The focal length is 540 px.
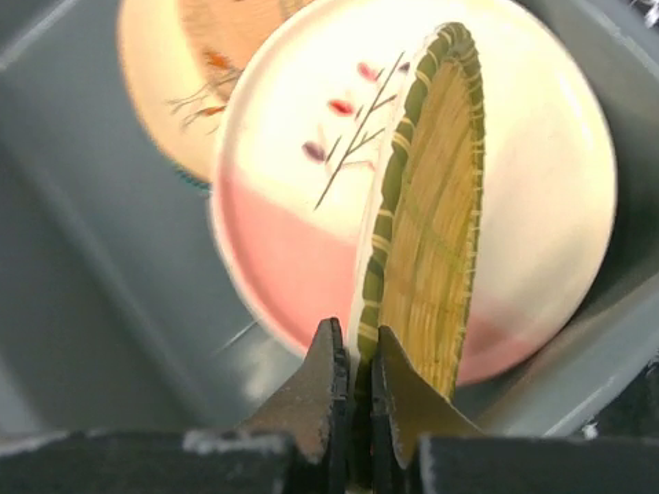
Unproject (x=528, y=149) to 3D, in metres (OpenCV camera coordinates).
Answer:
(0.105, -0.051, 0.278)

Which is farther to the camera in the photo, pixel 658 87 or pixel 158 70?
pixel 158 70

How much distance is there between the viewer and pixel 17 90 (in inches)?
19.18

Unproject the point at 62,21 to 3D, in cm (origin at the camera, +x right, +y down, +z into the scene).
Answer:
(-23.2, -19.6, 48.9)

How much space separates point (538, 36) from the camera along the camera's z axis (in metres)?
0.276

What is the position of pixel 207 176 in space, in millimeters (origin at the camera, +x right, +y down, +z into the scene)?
(-74, -42, 334)

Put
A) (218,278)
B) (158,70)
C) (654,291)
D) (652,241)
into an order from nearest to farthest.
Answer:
(654,291) → (652,241) → (158,70) → (218,278)

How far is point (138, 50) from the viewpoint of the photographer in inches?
13.64

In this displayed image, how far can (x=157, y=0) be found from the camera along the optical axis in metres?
0.349

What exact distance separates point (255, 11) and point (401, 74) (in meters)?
0.128

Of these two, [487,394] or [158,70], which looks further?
[158,70]

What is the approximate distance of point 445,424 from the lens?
78 millimetres

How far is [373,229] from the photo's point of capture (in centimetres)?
12.3

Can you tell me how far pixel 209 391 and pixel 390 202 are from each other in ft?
1.042

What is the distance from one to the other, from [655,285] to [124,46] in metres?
0.328

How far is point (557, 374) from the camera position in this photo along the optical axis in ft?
0.755

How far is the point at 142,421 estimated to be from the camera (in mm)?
344

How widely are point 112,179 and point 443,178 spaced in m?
0.344

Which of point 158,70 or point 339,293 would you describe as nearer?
point 339,293

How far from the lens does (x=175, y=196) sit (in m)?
0.440

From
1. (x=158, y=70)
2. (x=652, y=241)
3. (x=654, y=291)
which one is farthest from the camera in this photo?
(x=158, y=70)

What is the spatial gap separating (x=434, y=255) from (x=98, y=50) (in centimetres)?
40.6

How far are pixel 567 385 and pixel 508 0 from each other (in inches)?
7.67
